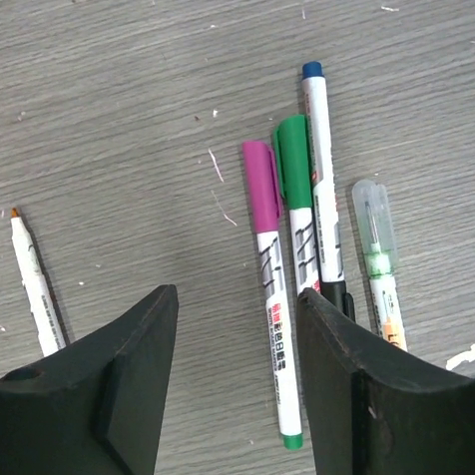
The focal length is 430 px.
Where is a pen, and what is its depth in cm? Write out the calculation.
Location: (260, 165)
Opposite edges: (257, 141), (296, 448)
Size in pixels = sqrt((296 - 257)^2 + (448 - 141)^2) = 309 px
True size: about 13.8 cm
Distance = focal length * true size / size in pixels = 430 * 13.8 / 309 = 19.2 cm
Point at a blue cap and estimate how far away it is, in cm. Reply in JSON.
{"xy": [313, 70], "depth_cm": 19.2}
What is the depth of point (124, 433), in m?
0.082
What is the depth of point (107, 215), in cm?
20.4
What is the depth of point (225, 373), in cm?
20.3
